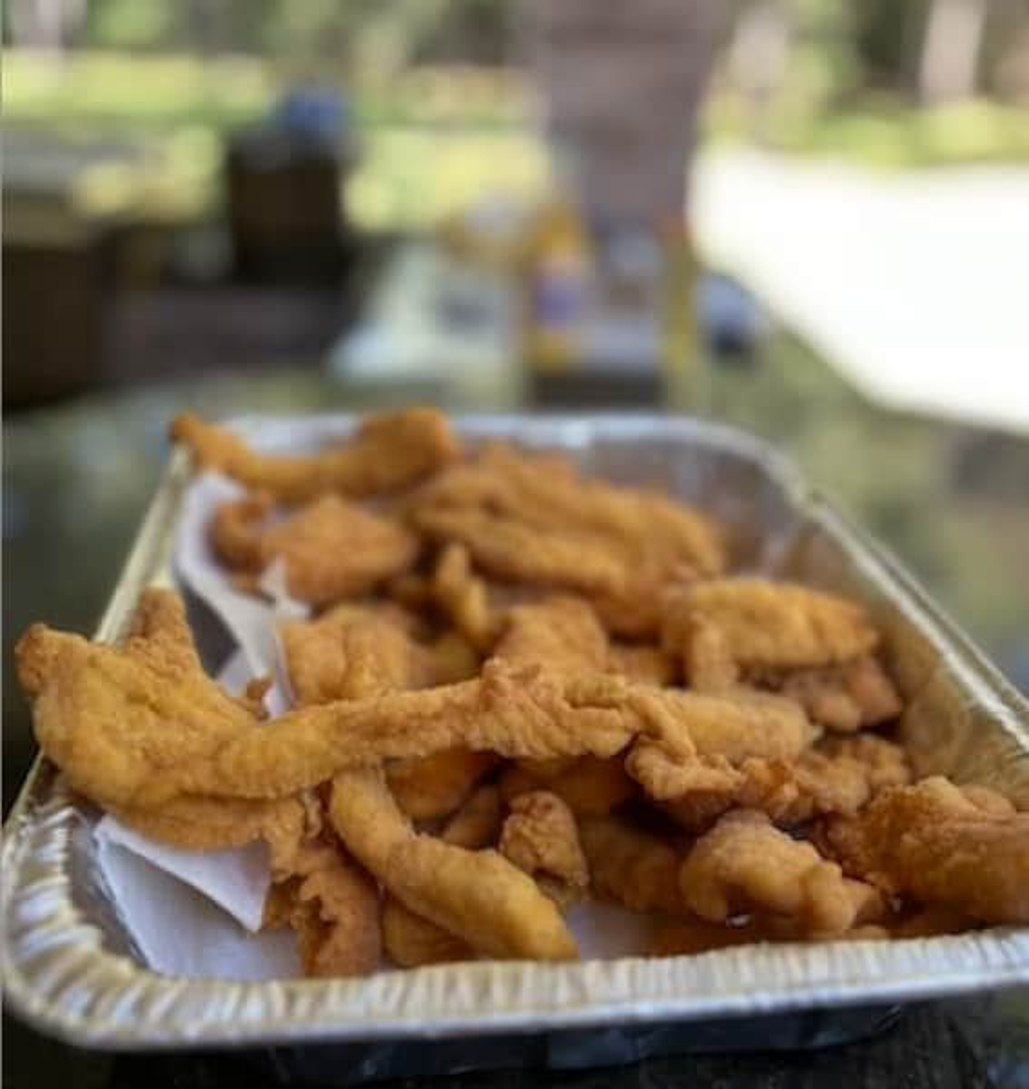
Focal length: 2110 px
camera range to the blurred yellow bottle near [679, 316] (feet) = 8.9
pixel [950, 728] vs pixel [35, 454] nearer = pixel [950, 728]
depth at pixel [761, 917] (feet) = 5.3
